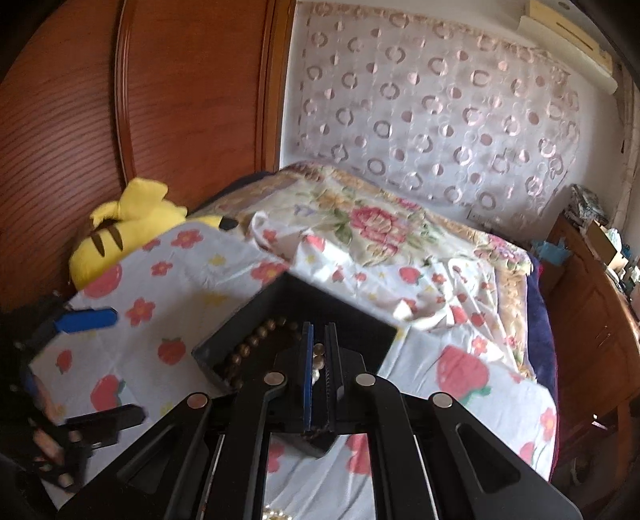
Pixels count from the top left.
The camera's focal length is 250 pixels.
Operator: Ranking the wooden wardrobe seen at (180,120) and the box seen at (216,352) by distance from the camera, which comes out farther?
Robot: the wooden wardrobe
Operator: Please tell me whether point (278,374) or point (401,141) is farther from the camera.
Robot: point (401,141)
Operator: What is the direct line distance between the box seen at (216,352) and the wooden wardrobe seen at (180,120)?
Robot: approx. 0.885 m
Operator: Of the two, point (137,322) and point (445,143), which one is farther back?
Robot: point (445,143)
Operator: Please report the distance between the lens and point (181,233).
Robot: approx. 0.373 m
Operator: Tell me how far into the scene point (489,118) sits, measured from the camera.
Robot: approx. 1.173 m
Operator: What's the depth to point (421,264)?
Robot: approx. 0.821 m
